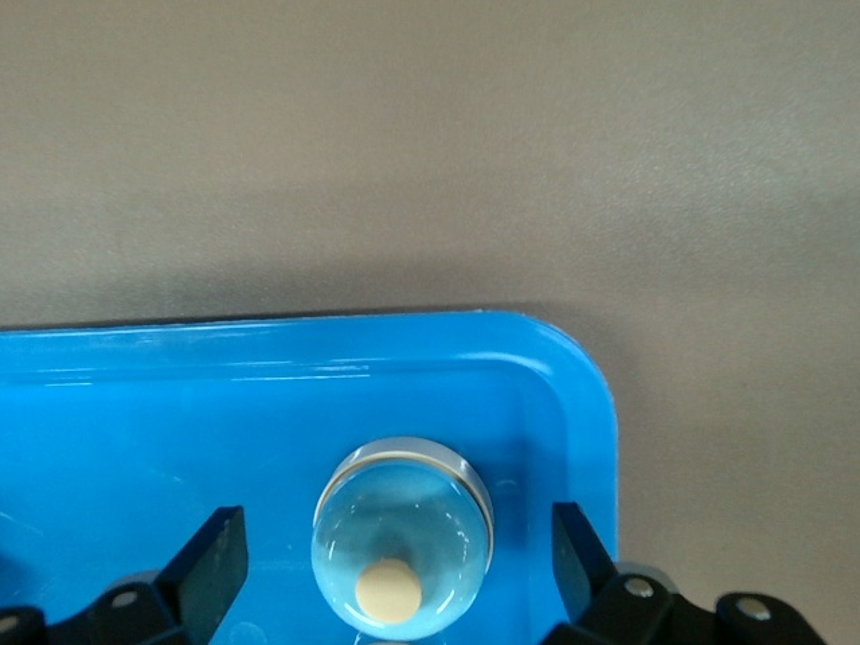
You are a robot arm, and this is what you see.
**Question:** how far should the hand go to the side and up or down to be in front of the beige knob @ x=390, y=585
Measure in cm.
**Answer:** 0.1 cm to the left, then 1.0 cm down

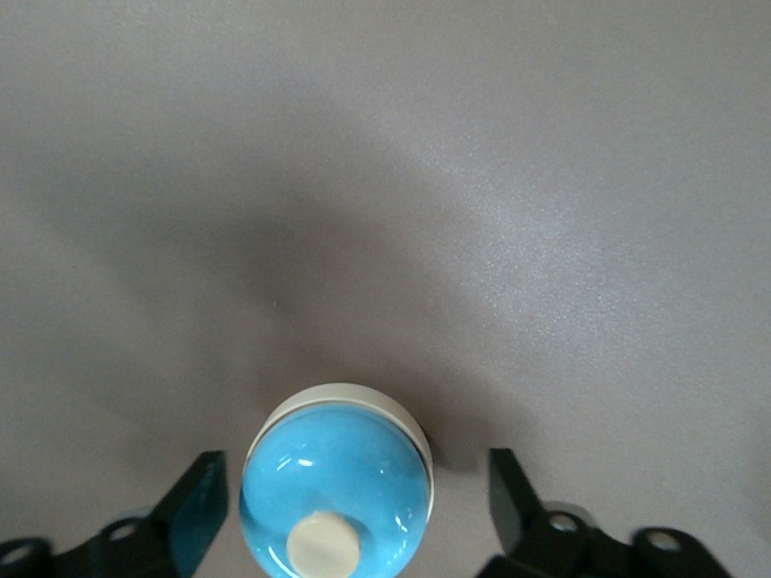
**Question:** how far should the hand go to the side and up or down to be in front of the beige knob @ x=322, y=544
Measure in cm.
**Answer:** 0.7 cm to the left, then 0.1 cm down

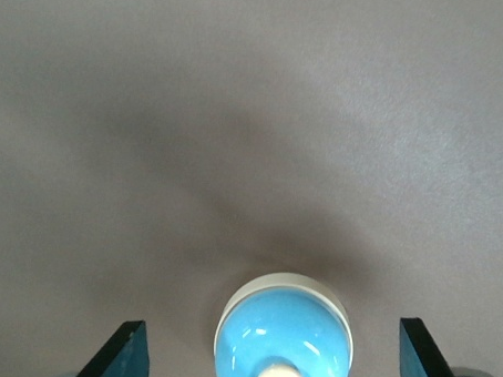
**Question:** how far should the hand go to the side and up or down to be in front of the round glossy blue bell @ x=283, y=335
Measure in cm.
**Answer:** 0.3 cm to the right, then 0.5 cm down

